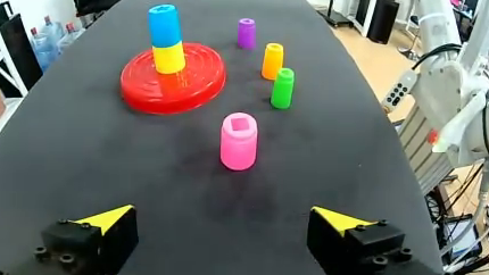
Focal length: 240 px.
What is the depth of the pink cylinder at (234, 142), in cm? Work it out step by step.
Real size ≈ 3.9 cm
Edge pixels: (220, 142), (257, 142)
Size in the image = 257 - 220 = 37 px
Distance from the camera = focal length * real size / size in the image = 240 * 3.9 / 37 = 25.3 cm
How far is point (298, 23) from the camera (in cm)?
55.6
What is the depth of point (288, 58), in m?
0.431
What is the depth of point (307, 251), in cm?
19.3
